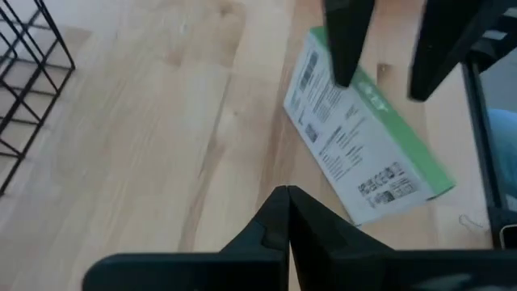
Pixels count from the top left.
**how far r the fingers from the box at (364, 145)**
6.9 cm

